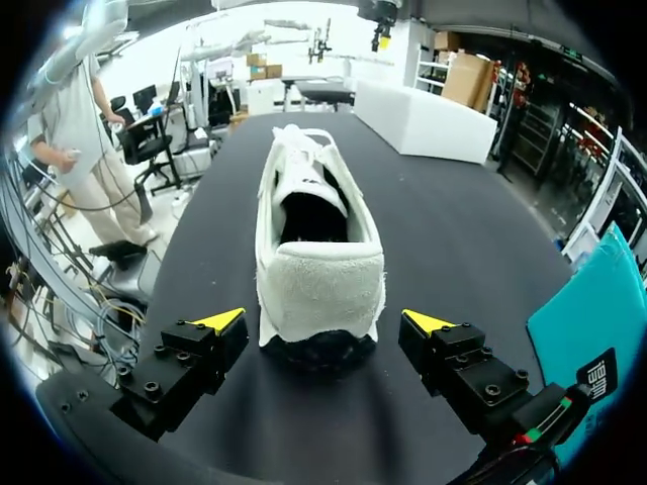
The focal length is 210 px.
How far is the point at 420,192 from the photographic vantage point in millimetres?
322

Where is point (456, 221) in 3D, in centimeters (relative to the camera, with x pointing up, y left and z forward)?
(2.4, -19.7, 27.5)

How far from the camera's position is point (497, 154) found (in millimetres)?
2354

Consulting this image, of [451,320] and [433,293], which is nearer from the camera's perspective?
[451,320]

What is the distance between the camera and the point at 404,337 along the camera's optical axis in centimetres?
9.3

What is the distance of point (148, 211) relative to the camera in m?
1.33

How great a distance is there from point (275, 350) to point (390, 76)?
4.80 m

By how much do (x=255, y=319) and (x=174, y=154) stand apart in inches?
79.44

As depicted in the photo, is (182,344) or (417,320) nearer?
(182,344)

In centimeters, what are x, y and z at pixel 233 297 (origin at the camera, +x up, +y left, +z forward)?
(-5.5, 8.4, 17.9)

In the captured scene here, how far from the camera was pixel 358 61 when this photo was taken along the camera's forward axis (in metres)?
2.94

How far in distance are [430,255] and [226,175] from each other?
0.34 m

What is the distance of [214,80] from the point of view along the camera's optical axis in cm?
296.2

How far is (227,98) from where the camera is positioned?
10.265 feet

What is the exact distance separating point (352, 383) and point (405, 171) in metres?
0.36

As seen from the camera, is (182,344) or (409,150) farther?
(409,150)

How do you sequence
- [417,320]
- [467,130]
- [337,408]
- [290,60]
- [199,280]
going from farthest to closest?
[290,60] > [467,130] > [199,280] > [337,408] > [417,320]

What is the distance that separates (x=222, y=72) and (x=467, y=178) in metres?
4.58

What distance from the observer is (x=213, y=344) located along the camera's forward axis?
0.237 ft

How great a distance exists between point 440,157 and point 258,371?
54.9 cm

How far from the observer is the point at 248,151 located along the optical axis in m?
0.41

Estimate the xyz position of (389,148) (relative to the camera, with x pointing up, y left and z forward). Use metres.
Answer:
(0.210, -0.154, 0.454)

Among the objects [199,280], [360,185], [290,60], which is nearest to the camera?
[199,280]
